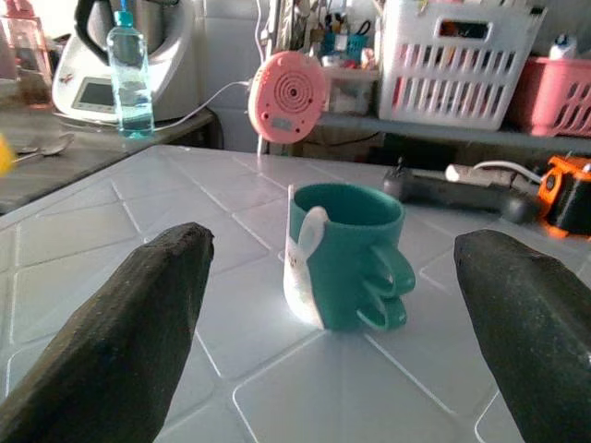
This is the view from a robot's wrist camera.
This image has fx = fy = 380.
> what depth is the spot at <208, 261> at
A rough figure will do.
10 centimetres.
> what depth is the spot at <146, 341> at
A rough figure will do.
6 centimetres.
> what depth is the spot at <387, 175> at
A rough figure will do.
53 centimetres.
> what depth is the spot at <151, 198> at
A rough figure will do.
49 centimetres.
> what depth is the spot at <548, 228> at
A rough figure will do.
49 centimetres.
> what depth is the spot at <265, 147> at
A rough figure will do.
74 centimetres.
